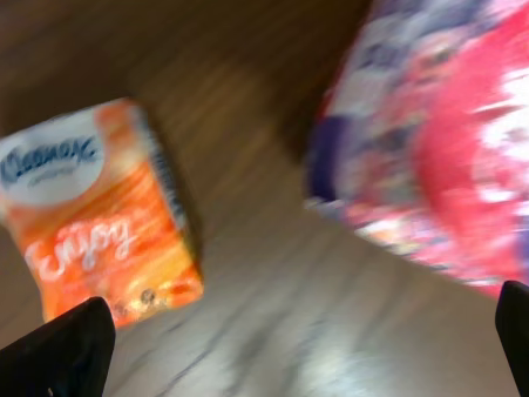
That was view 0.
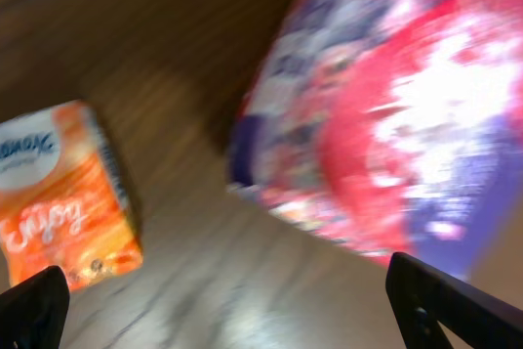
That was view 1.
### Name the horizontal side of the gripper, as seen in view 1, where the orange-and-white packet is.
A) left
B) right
A

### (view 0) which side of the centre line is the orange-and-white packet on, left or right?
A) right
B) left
B

